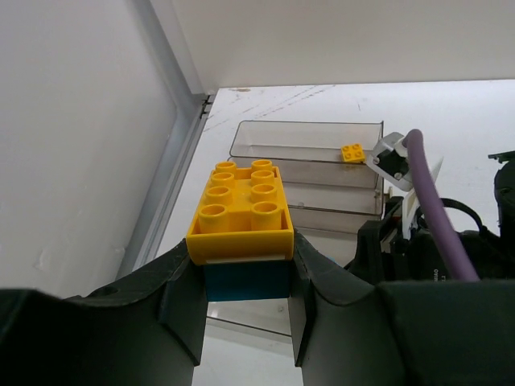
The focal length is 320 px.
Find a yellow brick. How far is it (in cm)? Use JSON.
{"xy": [242, 221], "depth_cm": 10.4}
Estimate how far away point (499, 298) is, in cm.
3.3
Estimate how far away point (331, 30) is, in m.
0.54
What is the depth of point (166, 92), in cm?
68.8
